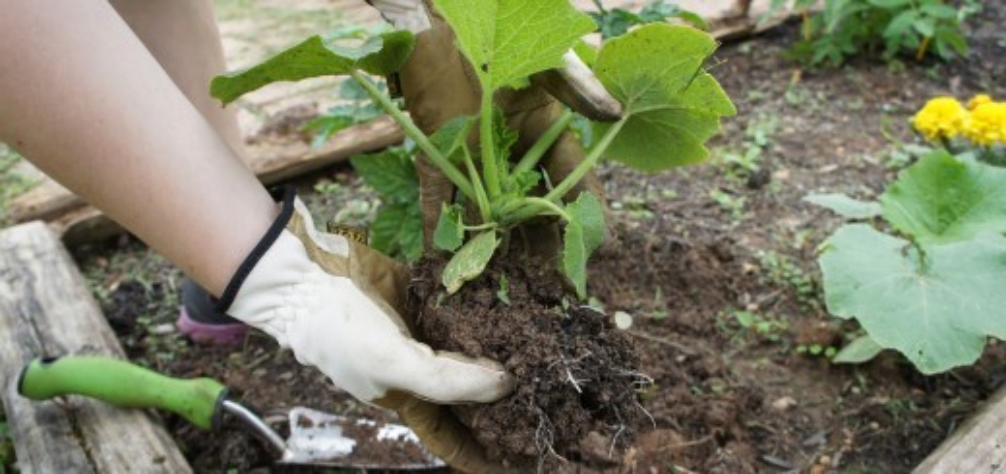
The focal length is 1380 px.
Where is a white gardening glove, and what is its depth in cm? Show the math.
Location: (349, 316)
Edges: (252, 254), (488, 401)
Apparent span = sqrt((488 - 252)^2 + (401 - 254)^2) = 278 px
Real span: about 16.7 cm
Distance = focal length * real span / apparent span = 1380 * 16.7 / 278 = 82.9 cm
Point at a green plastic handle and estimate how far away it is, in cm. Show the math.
Location: (122, 385)
Edges: (22, 372), (221, 401)
Apparent span = sqrt((221 - 22)^2 + (401 - 372)^2) = 201 px
Real span: about 14.5 cm
Distance = focal length * real span / apparent span = 1380 * 14.5 / 201 = 99.6 cm
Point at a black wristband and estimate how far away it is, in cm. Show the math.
Location: (260, 246)
Edges: (221, 312), (293, 186)
Apparent span = sqrt((293 - 221)^2 + (312 - 186)^2) = 145 px
Real span: about 9.0 cm
Distance = focal length * real span / apparent span = 1380 * 9.0 / 145 = 85.7 cm
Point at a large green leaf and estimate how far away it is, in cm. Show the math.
Location: (318, 62)
Edges: (209, 86), (414, 43)
Apparent span = sqrt((414 - 209)^2 + (86 - 43)^2) = 209 px
Real span: about 12.5 cm
Distance = focal length * real span / apparent span = 1380 * 12.5 / 209 = 82.5 cm
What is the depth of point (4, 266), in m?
1.22
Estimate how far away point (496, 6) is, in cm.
75.1
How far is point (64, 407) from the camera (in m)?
1.02
